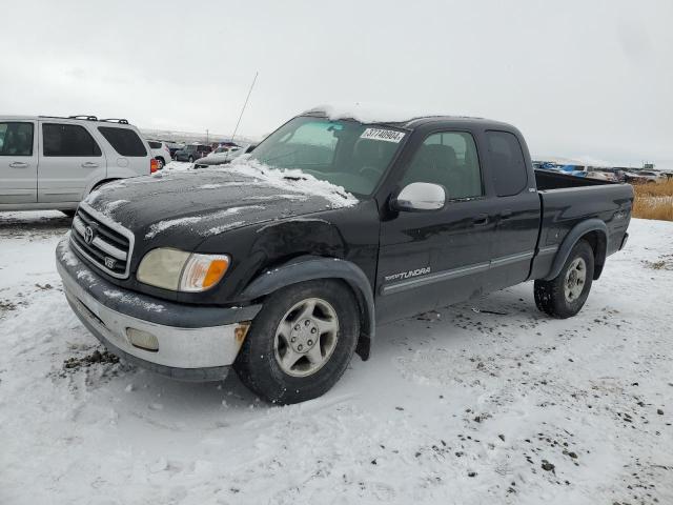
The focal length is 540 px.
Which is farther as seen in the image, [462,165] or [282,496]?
[462,165]

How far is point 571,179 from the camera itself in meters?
6.43

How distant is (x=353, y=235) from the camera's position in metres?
3.24

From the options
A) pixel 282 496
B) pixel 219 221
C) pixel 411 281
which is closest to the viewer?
pixel 282 496

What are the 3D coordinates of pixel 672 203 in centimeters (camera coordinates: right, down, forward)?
(956, -139, 1523)

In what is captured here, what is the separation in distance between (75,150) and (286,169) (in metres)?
6.27

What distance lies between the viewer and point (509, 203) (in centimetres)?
434

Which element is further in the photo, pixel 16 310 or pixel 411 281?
pixel 16 310

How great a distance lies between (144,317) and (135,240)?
1.37 ft

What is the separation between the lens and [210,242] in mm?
2701

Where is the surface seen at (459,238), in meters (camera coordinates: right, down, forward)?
(0.89, -0.10, 3.90)

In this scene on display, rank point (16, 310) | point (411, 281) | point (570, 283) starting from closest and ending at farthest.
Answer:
point (411, 281) → point (16, 310) → point (570, 283)

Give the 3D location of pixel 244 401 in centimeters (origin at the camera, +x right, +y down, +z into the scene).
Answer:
(-55, 88, 317)

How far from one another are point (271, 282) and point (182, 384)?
1.05 metres

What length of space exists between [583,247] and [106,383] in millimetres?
4491

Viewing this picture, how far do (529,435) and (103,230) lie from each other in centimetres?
273

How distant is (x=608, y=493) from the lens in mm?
2590

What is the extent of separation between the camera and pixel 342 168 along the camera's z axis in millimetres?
3744

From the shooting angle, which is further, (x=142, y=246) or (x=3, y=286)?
(x=3, y=286)

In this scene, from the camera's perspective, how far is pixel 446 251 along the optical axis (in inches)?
151

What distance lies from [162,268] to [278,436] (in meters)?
1.07

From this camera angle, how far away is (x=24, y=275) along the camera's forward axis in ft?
18.0

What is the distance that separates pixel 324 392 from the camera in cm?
327
